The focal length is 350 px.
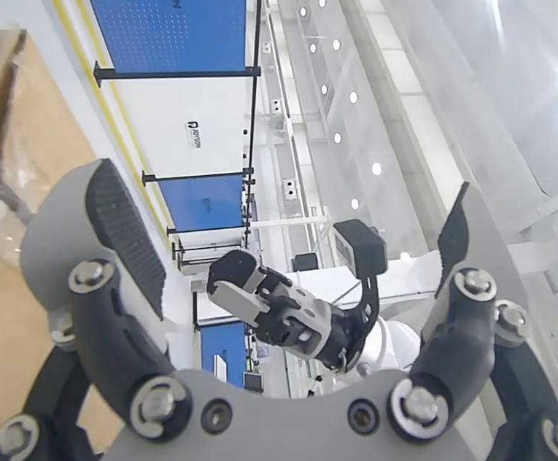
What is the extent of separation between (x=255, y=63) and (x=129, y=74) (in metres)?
0.920

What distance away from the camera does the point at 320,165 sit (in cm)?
991.9

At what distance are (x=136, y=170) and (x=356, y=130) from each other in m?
7.181

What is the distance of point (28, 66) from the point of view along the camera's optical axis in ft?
0.661

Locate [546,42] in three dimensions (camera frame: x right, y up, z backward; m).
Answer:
(3.894, 2.679, -4.408)

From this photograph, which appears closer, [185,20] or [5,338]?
[5,338]

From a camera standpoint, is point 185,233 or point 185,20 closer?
point 185,20

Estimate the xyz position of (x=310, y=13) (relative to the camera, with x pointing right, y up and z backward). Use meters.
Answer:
(0.989, 6.878, -10.084)

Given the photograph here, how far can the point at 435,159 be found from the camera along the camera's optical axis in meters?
6.995

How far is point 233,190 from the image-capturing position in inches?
160.86

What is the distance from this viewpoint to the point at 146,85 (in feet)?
8.259

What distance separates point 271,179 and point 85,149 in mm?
8980

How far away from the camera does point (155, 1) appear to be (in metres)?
1.894

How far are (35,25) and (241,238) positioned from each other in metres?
4.187

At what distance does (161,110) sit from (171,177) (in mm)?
1027

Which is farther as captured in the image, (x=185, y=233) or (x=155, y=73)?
(x=185, y=233)

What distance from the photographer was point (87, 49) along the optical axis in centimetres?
210.5

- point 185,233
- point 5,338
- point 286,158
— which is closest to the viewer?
point 5,338

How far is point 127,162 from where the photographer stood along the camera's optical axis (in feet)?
10.137

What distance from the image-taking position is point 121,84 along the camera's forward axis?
2486mm

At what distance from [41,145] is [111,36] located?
2.410 meters

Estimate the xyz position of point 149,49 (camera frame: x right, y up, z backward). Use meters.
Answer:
(-0.883, 1.220, -2.205)

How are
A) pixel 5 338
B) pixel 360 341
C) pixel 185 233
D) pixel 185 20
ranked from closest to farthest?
pixel 5 338
pixel 360 341
pixel 185 20
pixel 185 233
